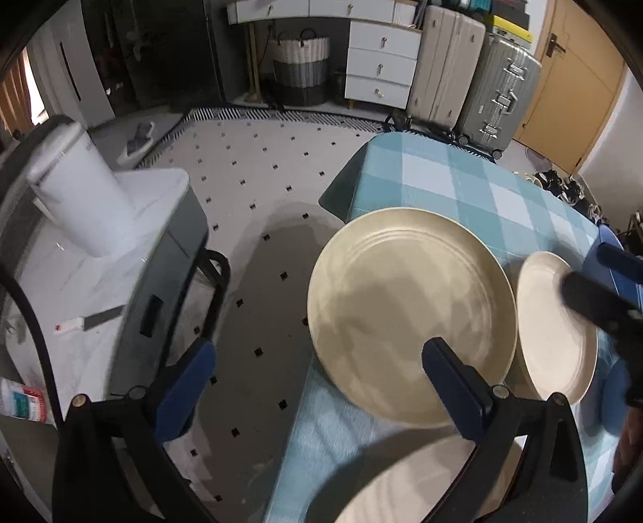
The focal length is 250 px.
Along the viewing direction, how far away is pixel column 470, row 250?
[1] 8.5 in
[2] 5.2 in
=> 1
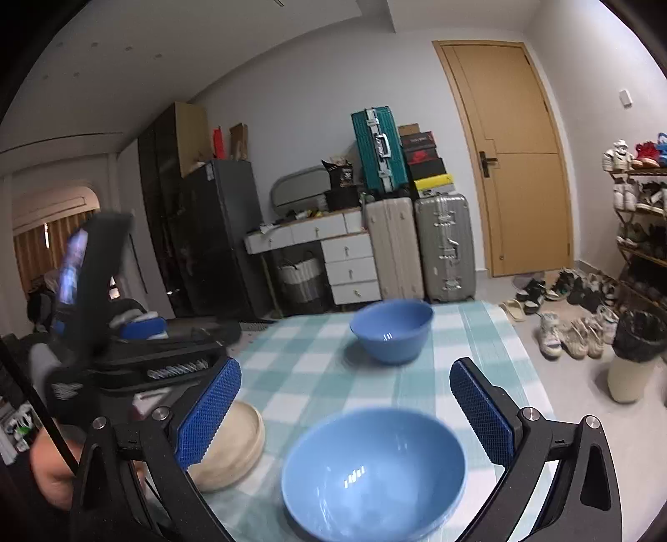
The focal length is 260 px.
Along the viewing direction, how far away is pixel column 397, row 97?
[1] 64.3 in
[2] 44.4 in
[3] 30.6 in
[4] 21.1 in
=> 1
